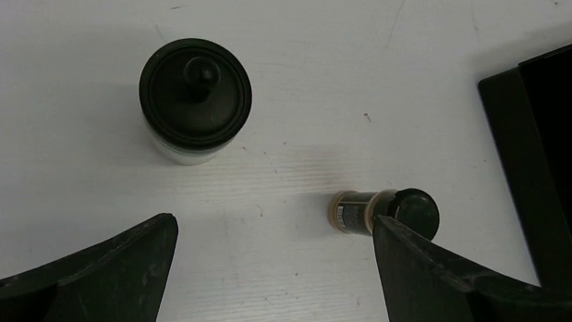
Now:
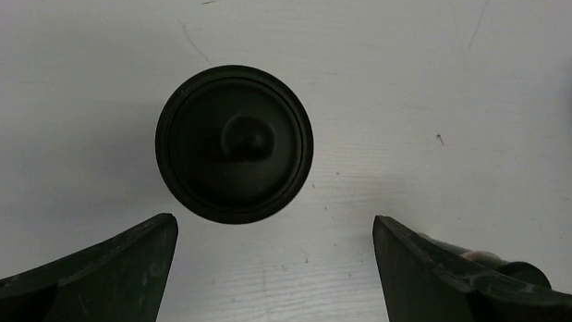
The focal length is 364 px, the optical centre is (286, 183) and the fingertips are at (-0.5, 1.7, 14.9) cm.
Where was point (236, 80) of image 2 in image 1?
[195, 49]
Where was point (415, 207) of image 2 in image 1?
[349, 172]
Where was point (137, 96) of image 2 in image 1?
[118, 79]
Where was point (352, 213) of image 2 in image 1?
[297, 175]
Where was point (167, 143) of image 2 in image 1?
[147, 91]
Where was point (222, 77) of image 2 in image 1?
[185, 46]
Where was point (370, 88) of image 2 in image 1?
[308, 76]
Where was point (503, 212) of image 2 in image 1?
[422, 176]
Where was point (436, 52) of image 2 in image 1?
[361, 48]
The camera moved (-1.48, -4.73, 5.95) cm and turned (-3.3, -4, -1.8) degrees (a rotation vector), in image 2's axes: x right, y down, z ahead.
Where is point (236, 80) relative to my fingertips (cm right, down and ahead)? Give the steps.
In image 1: (195, 49)
Lens distortion: small
Corrected for the turn = (195, 49) rotated by (3.3, 4, 1.8) degrees = (224, 24)
Shift in y = 24 - 80 = -56 px
Pixels from centre = 24 - 183 = -159 px
Depth = (focal length * move down - pixels from centre * move ahead) / shift = (364 * (-4.73) - (-159) * 5.95) / (-56) = (-1721.72 - (-946.05)) / (-56) = -775.67 / (-56) = 13.9 cm
Right of the camera = (x - centre x) * depth / focal length = (236 - 286) * 13.9 / 364 = -1.9 cm
Down from the camera = (y - centre y) * depth / focal length = (80 - 183) * 13.9 / 364 = -3.9 cm
From the fingertips = (right, down, depth) - fingertips = (-1.9, -3.9, 13.9) - (-0.5, 1.7, 14.9) = (-1.4, -5.6, -1.0) cm
Between the fingers? no
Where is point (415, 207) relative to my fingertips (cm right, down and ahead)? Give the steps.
In image 1: (349, 172)
Lens distortion: small
Corrected for the turn = (349, 172) rotated by (3.3, 4, 1.8) degrees = (376, 153)
Shift in y = 153 - 207 = -54 px
Pixels from centre = 153 - 183 = -30 px
Depth = (focal length * move down - pixels from centre * move ahead) / shift = (364 * (-4.73) - (-30) * 5.95) / (-54) = (-1721.72 - (-178.5)) / (-54) = -1543.22 / (-54) = 28.6 cm
Right of the camera = (x - centre x) * depth / focal length = (415 - 286) * 28.6 / 364 = 10.1 cm
Down from the camera = (y - centre y) * depth / focal length = (207 - 183) * 28.6 / 364 = 1.9 cm
From the fingertips = (right, down, depth) - fingertips = (10.1, 1.9, 28.6) - (-0.5, 1.7, 14.9) = (10.6, 0.2, 13.7) cm
Between the fingers? no
